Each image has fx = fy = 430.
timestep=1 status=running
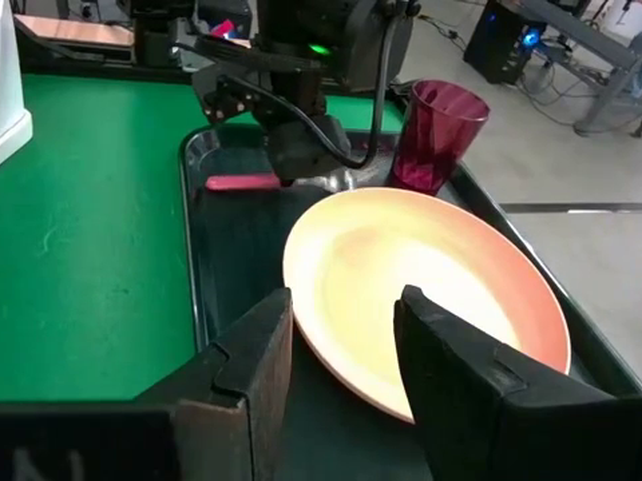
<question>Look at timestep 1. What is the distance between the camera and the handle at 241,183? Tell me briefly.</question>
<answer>About 1.5 ft from the camera.</answer>
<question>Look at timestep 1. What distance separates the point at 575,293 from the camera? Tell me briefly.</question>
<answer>6.5 ft from the camera.</answer>
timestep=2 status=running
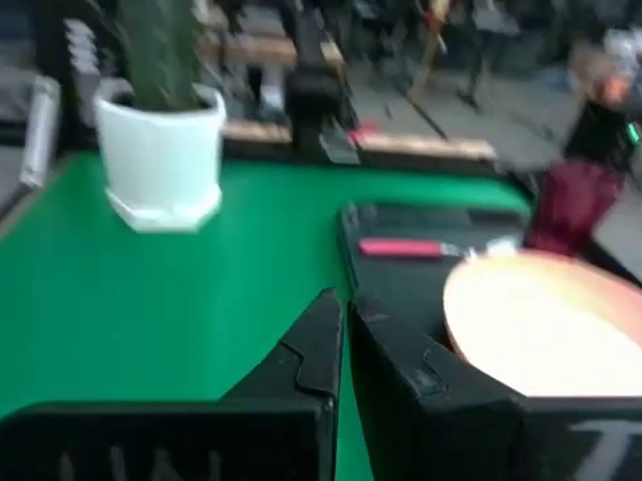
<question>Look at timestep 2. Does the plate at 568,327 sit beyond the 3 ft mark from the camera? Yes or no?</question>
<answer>no</answer>
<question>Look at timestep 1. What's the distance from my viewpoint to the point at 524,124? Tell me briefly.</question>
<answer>10.5 ft or so.</answer>
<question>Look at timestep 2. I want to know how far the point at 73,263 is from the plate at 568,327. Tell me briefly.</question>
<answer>Approximately 1.7 ft.</answer>
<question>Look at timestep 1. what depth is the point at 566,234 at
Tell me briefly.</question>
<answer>Looks like 7.5 ft.</answer>
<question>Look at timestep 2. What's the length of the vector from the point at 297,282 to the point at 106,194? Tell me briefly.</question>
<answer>Around 1.0 ft.</answer>
